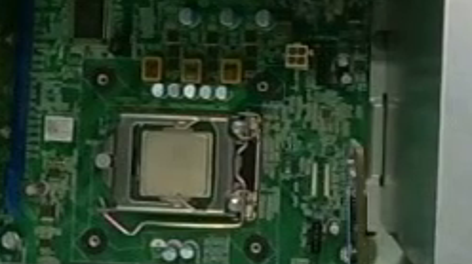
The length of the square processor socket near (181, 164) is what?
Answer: ~0.066 m
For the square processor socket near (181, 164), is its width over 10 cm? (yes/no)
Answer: No
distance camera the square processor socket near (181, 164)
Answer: ~0.346 m
